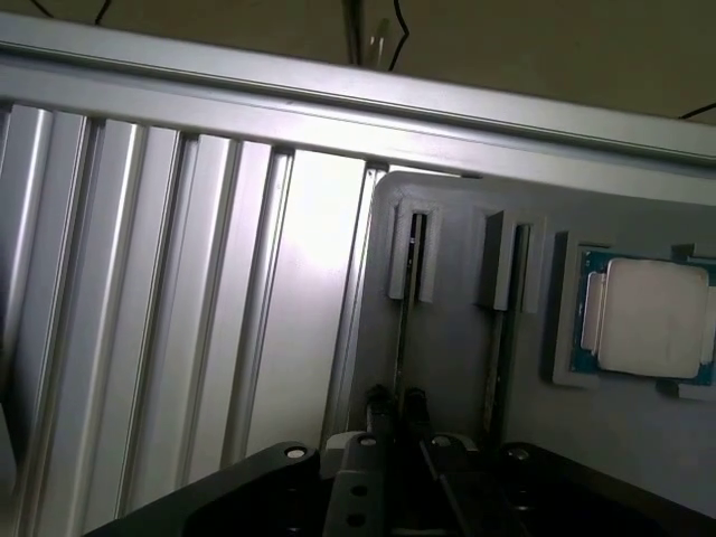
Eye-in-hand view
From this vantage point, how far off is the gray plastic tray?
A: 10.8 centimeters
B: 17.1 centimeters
B: 17.1 centimeters
